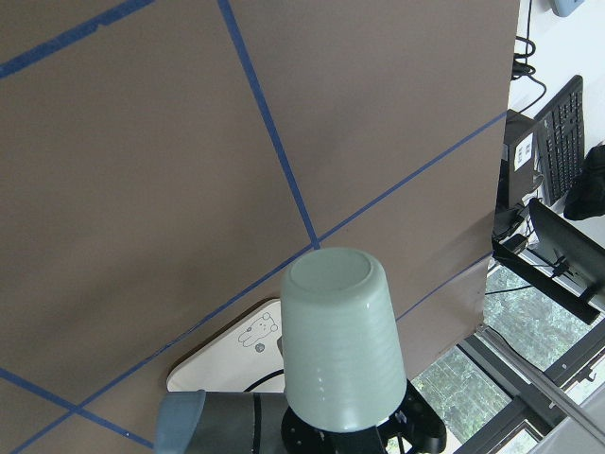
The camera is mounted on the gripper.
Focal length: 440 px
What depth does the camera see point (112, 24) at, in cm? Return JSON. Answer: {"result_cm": 35.3}
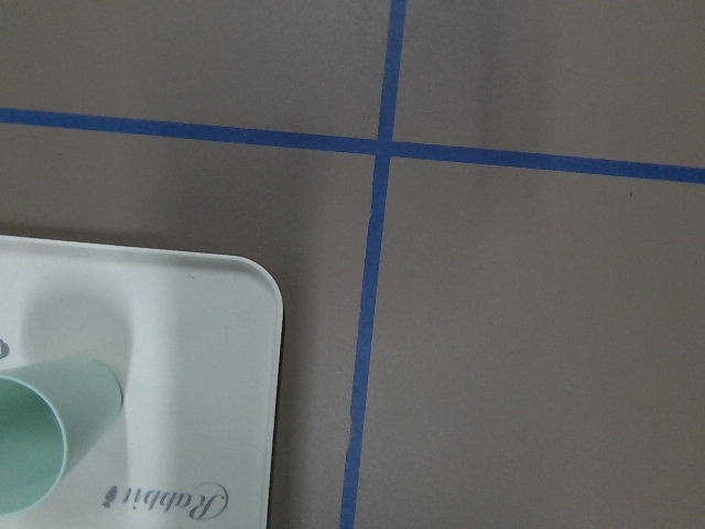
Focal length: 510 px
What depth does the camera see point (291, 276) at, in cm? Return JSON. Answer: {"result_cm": 34.5}
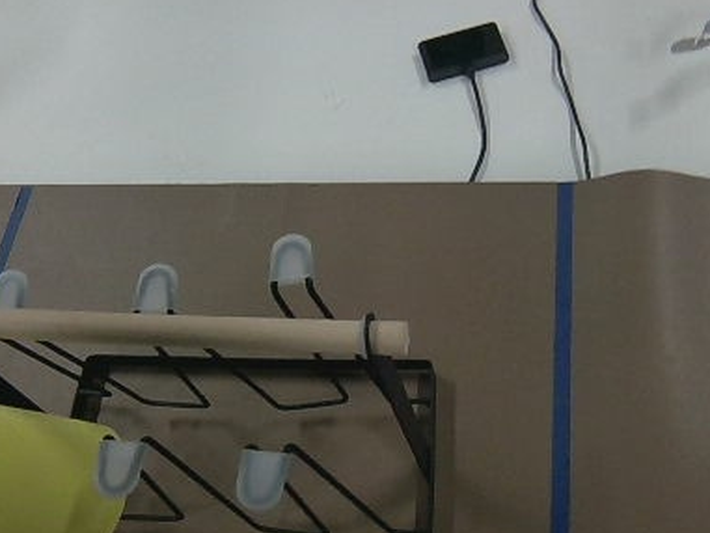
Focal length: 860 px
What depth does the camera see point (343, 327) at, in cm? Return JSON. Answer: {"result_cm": 34.3}
